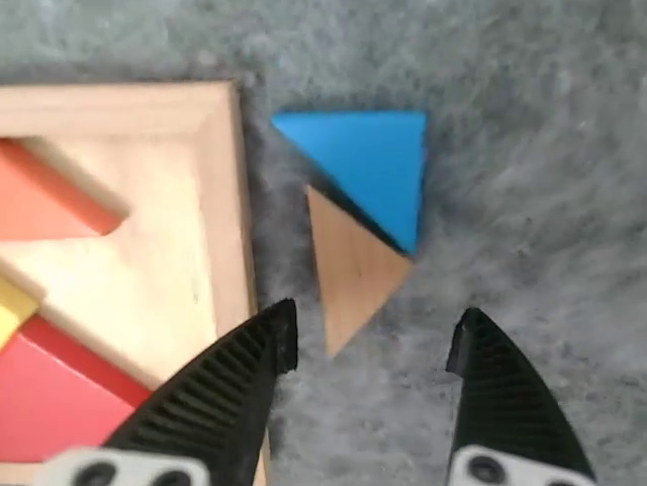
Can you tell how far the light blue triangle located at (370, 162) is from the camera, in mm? about 105 millimeters
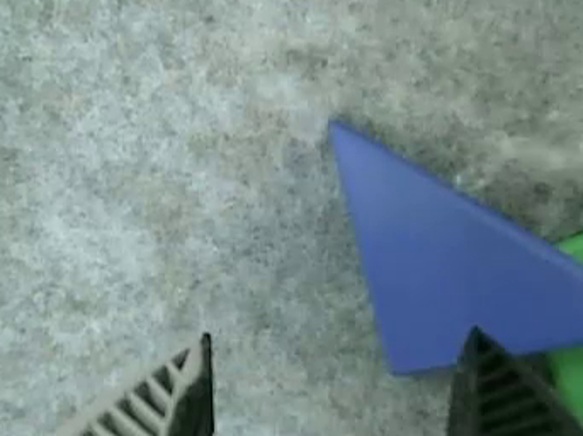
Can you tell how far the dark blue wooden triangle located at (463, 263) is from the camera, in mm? about 132 millimeters
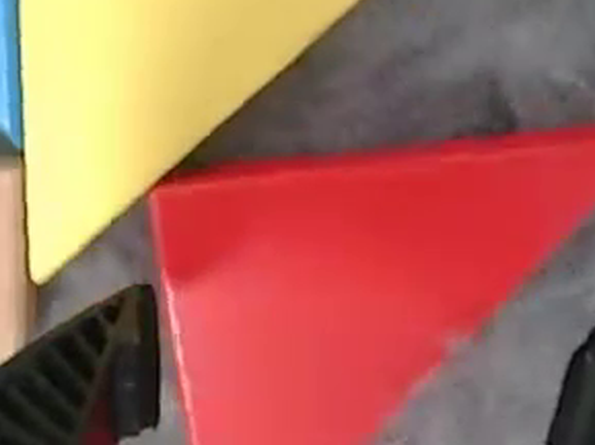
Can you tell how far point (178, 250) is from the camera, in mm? about 129 millimeters
